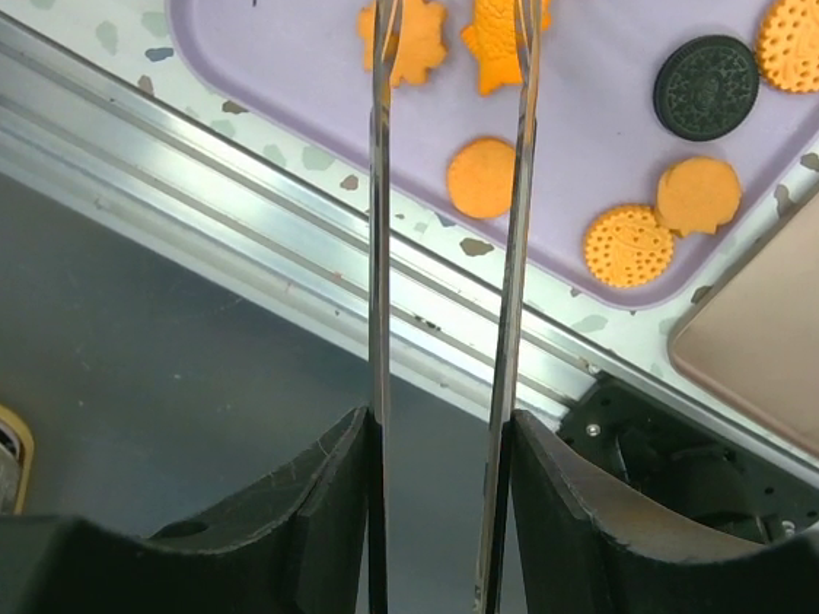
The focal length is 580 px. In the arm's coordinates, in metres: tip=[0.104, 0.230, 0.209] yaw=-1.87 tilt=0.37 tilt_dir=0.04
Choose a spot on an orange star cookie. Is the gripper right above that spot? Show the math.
Orange star cookie: at (416, 44)
Spot straight below the gripper: (488, 212)
Gap right in the image ≈ -0.037 m
Gap up in the image ≈ 0.083 m
Image right, in the arm's axes = (cos(yaw), sin(yaw)) = (cos(-1.87), sin(-1.87)) = (-0.295, -0.956)
Image up, in the arm's axes = (-sin(yaw), cos(yaw)) = (0.956, -0.295)
Move = gap right * image right + gap up * image up = -0.037 * (-0.295, -0.956) + 0.083 * (0.956, -0.295) = (0.090, 0.011) m
Goal = tip + move = (0.104, 0.230) + (0.090, 0.011) = (0.194, 0.241) m
Distance to move = sqrt(0.090^2 + 0.011^2) = 0.091 m
Lined up (within 0.02 m)? 0.091 >= 0.02, so no
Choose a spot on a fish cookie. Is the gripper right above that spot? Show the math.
Fish cookie: at (488, 47)
Spot straight below the gripper: (488, 212)
Gap right in the image ≈ -0.002 m
Gap up in the image ≈ 0.082 m
Image right, in the arm's axes = (cos(yaw), sin(yaw)) = (cos(-1.87), sin(-1.87)) = (-0.295, -0.956)
Image up, in the arm's axes = (-sin(yaw), cos(yaw)) = (0.956, -0.295)
Move = gap right * image right + gap up * image up = -0.002 * (-0.295, -0.956) + 0.082 * (0.956, -0.295) = (0.079, -0.022) m
Goal = tip + move = (0.104, 0.230) + (0.079, -0.022) = (0.183, 0.208) m
Distance to move = sqrt(0.079^2 + (-0.022)^2) = 0.082 m
Lined up (within 0.02 m)? 0.082 >= 0.02, so no
